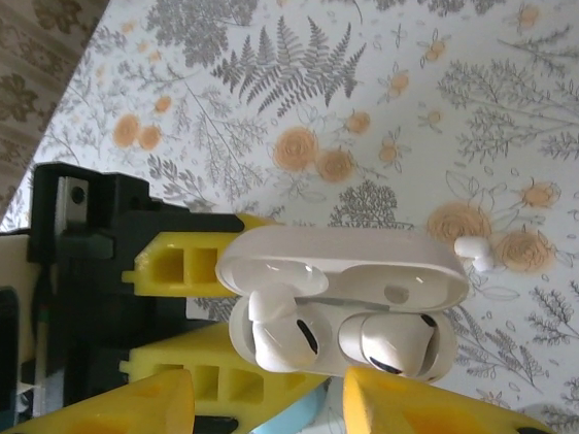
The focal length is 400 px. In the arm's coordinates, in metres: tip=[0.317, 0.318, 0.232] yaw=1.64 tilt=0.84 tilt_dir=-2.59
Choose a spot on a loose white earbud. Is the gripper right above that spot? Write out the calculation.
Loose white earbud: at (476, 253)
Where the gripper would land: (290, 382)
Gap right in the image ≈ 0.052 m
Gap up in the image ≈ 0.067 m
Image right, in the arm's axes = (cos(yaw), sin(yaw)) = (cos(1.64), sin(1.64)) = (-0.069, 0.998)
Image up, in the arm's axes = (-sin(yaw), cos(yaw)) = (-0.998, -0.069)
Move = gap right * image right + gap up * image up = 0.052 * (-0.069, 0.998) + 0.067 * (-0.998, -0.069) = (-0.070, 0.047) m
Target = tip + move = (0.317, 0.318) + (-0.070, 0.047) = (0.247, 0.365) m
Distance to move = sqrt((-0.070)^2 + 0.047^2) = 0.084 m
Lined up (within 0.02 m)? 0.084 >= 0.02, so no
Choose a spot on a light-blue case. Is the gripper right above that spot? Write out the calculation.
Light-blue case: at (292, 420)
Where the gripper would land: (290, 382)
Gap right in the image ≈ -0.080 m
Gap up in the image ≈ -0.040 m
Image right, in the arm's axes = (cos(yaw), sin(yaw)) = (cos(1.64), sin(1.64)) = (-0.069, 0.998)
Image up, in the arm's axes = (-sin(yaw), cos(yaw)) = (-0.998, -0.069)
Move = gap right * image right + gap up * image up = -0.080 * (-0.069, 0.998) + (-0.040) * (-0.998, -0.069) = (0.045, -0.077) m
Target = tip + move = (0.317, 0.318) + (0.045, -0.077) = (0.362, 0.241) m
Distance to move = sqrt(0.045^2 + (-0.077)^2) = 0.089 m
Lined up (within 0.02 m)? 0.089 >= 0.02, so no
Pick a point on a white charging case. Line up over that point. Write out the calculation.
White charging case: at (343, 296)
Where the gripper would land: (290, 382)
Gap right in the image ≈ 0.016 m
Gap up in the image ≈ 0.021 m
Image right, in the arm's axes = (cos(yaw), sin(yaw)) = (cos(1.64), sin(1.64)) = (-0.069, 0.998)
Image up, in the arm's axes = (-sin(yaw), cos(yaw)) = (-0.998, -0.069)
Move = gap right * image right + gap up * image up = 0.016 * (-0.069, 0.998) + 0.021 * (-0.998, -0.069) = (-0.022, 0.015) m
Target = tip + move = (0.317, 0.318) + (-0.022, 0.015) = (0.295, 0.333) m
Distance to move = sqrt((-0.022)^2 + 0.015^2) = 0.027 m
Already lined up (within 0.02 m)? 0.027 >= 0.02, so no
